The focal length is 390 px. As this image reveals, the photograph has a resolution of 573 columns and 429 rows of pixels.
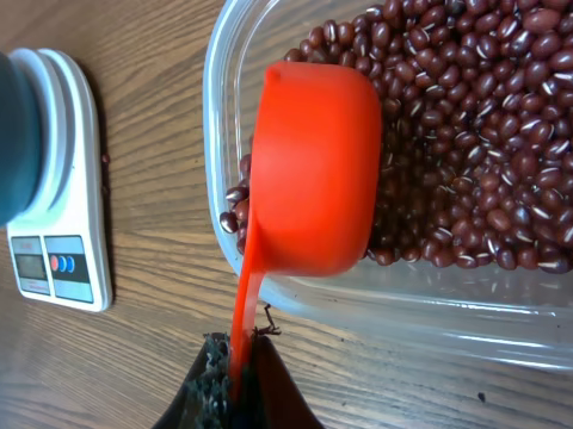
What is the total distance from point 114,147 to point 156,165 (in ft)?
0.18

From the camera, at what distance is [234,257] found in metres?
0.13

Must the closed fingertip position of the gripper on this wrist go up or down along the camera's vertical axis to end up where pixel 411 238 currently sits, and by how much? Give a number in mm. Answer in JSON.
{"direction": "up", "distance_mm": 26}

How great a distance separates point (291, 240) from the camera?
96 millimetres

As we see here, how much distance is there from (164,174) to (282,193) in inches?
7.31

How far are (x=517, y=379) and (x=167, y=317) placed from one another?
0.20 m

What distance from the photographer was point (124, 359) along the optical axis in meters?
0.29

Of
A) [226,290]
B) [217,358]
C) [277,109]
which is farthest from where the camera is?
[226,290]

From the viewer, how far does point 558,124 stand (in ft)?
0.40

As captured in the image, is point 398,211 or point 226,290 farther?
point 226,290

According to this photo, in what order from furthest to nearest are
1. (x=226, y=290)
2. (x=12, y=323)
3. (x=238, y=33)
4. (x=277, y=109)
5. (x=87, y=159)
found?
1. (x=12, y=323)
2. (x=87, y=159)
3. (x=226, y=290)
4. (x=238, y=33)
5. (x=277, y=109)

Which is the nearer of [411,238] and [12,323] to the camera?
[411,238]

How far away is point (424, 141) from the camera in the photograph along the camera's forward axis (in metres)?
0.14

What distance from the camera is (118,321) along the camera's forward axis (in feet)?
0.97

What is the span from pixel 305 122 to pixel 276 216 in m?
0.02

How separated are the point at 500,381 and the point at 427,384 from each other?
0.090 feet

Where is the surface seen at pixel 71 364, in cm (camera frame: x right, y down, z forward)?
(-20.0, 14.0, 34.1)

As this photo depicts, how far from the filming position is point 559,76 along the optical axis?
0.384ft

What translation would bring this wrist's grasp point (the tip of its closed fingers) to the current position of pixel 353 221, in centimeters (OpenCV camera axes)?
(2.6, -3.3, 0.3)

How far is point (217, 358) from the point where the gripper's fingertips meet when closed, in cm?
2.0

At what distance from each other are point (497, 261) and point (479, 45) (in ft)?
0.22

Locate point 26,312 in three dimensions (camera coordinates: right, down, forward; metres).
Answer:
(-0.280, 0.106, 0.391)

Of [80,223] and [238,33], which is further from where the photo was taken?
[80,223]

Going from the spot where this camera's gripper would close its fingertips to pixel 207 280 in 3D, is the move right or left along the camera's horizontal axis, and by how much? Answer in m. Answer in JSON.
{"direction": "left", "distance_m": 0.041}

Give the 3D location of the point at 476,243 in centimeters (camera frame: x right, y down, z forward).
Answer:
(6.1, 0.9, 13.2)

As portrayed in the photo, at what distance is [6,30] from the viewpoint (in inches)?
15.67

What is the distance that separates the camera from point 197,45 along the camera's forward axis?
23.7 cm
